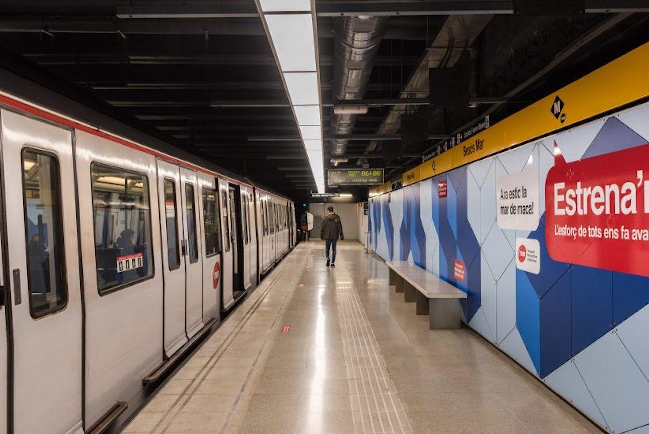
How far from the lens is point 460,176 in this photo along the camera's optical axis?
5820mm

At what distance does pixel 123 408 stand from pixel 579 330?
10.4 ft

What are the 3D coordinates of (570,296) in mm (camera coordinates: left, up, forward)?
(-1791, -579, 3151)

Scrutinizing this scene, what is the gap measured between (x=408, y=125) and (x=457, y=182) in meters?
1.02

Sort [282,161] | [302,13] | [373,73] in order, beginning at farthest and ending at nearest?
[282,161], [373,73], [302,13]

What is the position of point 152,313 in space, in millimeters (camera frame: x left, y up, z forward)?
(1419, -800, 3727)

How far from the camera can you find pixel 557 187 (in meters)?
3.32

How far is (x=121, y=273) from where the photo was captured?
3187 mm

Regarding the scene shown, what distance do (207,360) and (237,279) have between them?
3933 mm

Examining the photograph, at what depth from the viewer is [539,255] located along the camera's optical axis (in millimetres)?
3610

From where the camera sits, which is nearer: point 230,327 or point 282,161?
point 230,327

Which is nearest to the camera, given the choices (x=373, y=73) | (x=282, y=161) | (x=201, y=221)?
(x=201, y=221)

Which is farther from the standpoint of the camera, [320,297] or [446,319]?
[320,297]

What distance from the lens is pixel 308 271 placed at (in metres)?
11.4

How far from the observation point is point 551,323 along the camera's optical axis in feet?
11.2

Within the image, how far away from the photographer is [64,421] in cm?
243

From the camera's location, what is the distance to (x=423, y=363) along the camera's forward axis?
417cm

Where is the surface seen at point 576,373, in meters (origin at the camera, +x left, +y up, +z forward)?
(-1.77, -1.10, 3.05)

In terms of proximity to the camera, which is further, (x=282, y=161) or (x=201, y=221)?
(x=282, y=161)

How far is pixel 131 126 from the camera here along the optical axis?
394 centimetres

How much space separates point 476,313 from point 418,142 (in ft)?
12.0

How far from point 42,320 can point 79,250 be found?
1.66 feet

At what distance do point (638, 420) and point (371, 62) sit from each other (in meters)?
3.36
